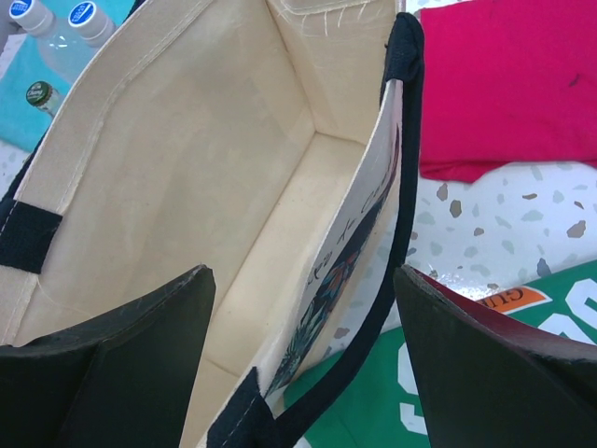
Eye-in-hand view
Input: Which sits further from the lens, the canvas bag at column 187, row 187 or the spot at column 534, row 150?
Output: the spot at column 534, row 150
Input: Checking: how far is the spot at column 355, row 357 from my camera right now, in centimetres?
Output: about 22.8 cm
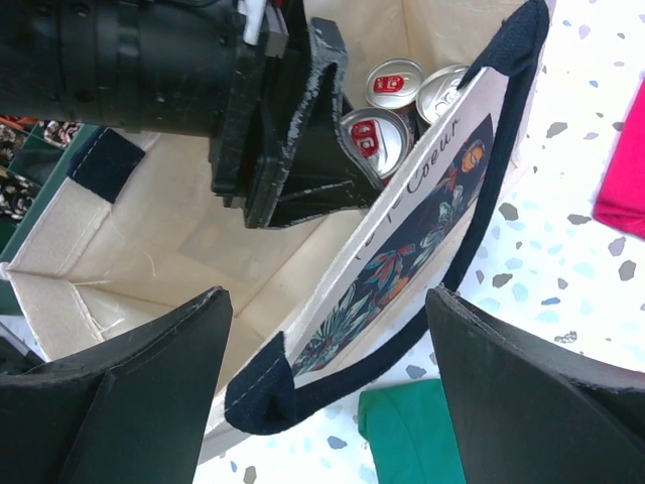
Input: Which sits further from the lens, the spot at column 216, row 445 or the navy strap handle at column 403, row 343?
Output: the navy strap handle at column 403, row 343
Input: Checking: how far is the spot at column 405, row 413 from my camera right now, in centimetres?
Output: about 35.1 cm
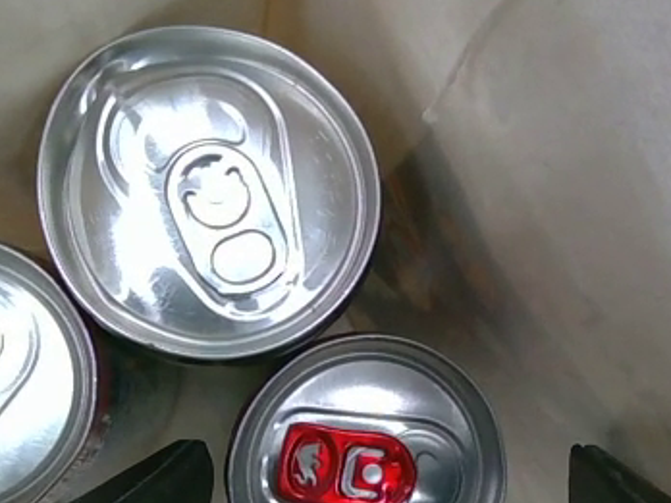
Input: Checking: how far is the spot at column 83, row 436 from my camera right now, in centimetres?
Output: about 13.2 cm
